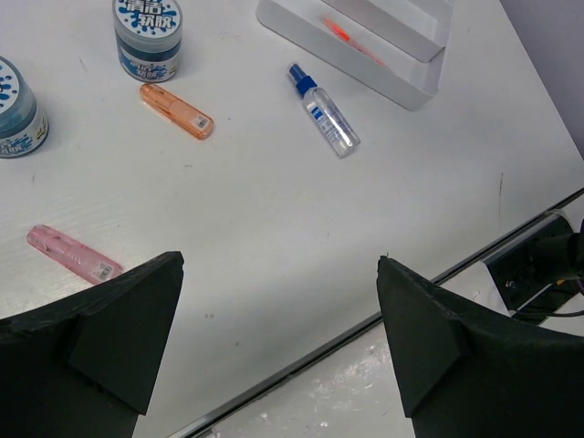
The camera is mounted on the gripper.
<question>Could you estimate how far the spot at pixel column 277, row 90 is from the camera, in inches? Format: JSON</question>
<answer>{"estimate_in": 17.7}</answer>
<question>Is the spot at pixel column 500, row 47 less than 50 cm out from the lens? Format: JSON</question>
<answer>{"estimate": false}</answer>
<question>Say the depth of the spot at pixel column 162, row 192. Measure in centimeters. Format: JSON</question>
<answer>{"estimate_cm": 37.3}</answer>
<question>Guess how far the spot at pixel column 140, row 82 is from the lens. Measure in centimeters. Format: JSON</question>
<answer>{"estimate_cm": 39.0}</answer>
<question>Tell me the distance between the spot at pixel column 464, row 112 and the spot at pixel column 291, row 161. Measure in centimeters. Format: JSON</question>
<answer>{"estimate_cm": 31.8}</answer>
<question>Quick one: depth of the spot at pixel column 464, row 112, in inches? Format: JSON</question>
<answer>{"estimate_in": 22.1}</answer>
